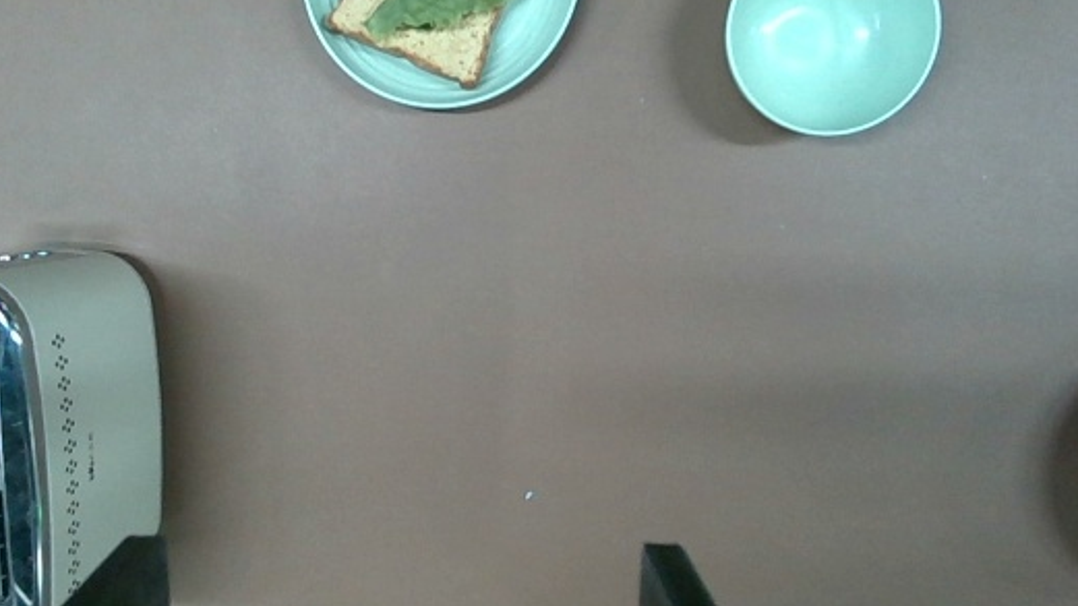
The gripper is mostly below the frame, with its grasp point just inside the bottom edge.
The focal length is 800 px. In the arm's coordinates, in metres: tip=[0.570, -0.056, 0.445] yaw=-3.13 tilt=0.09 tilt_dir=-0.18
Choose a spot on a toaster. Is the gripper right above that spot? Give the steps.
Toaster: at (15, 362)
Spot straight below the gripper: (492, 323)
Error right in the picture: about -0.266 m
Error up in the picture: about 0.000 m
Picture right, in the arm's axes = (cos(yaw), sin(yaw)) = (cos(-3.13), sin(-3.13)) = (-1.000, -0.012)
Picture up, in the arm's axes = (-sin(yaw), cos(yaw)) = (0.012, -1.000)
Move = error right * picture right + error up * picture up = -0.266 * (-1.000, -0.012) + 0.000 * (0.012, -1.000) = (0.266, 0.003) m
New position = tip + move = (0.570, -0.056) + (0.266, 0.003) = (0.836, -0.053) m
Length of the move = sqrt(0.266^2 + 0.003^2) = 0.266 m
Lined up (within 0.02 m)? 0.266 >= 0.02, so no
